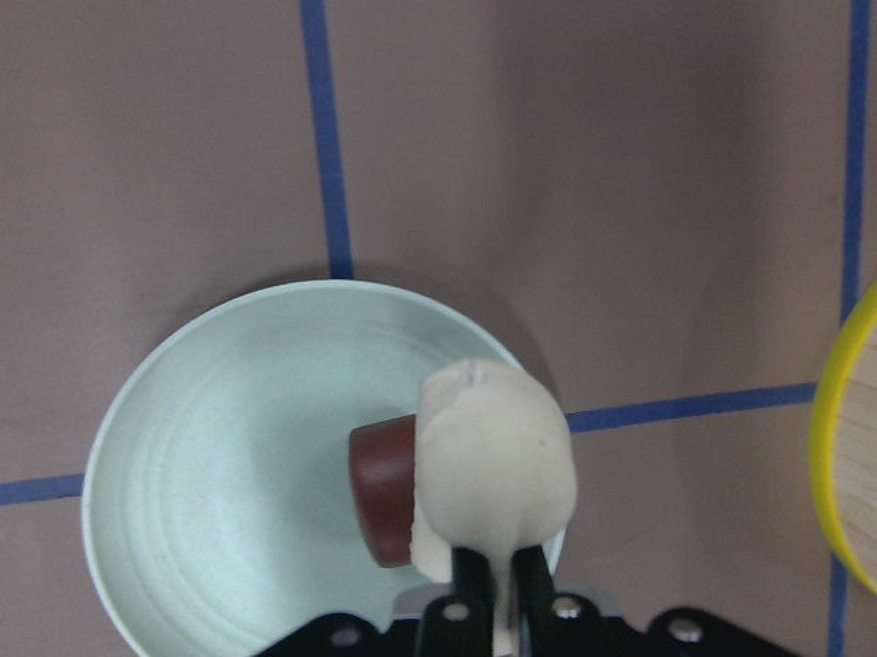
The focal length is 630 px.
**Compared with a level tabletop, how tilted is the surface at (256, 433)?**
1 degree.

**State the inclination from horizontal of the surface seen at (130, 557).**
47 degrees.

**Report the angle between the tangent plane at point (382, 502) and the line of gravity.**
81 degrees.

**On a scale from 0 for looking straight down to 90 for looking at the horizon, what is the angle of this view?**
11 degrees.

